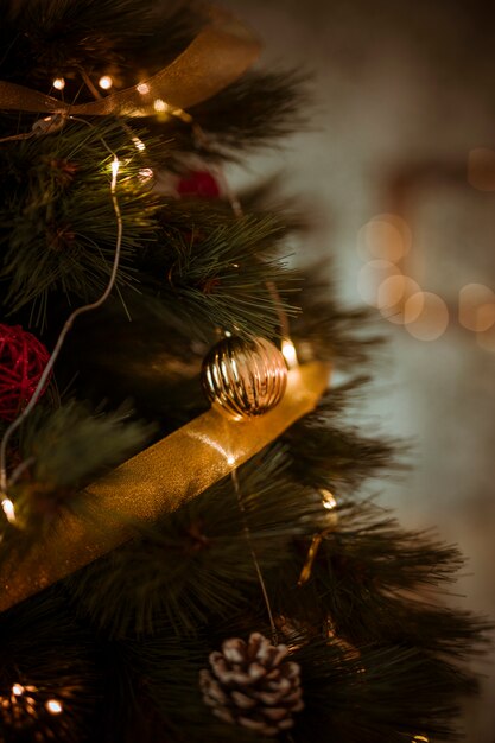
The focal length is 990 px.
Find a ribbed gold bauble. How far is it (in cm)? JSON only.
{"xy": [245, 376], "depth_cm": 70.3}
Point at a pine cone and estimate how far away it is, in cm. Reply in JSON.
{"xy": [253, 685], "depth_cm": 59.9}
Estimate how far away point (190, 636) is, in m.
0.663
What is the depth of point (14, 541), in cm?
57.8
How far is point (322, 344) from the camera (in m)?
0.888
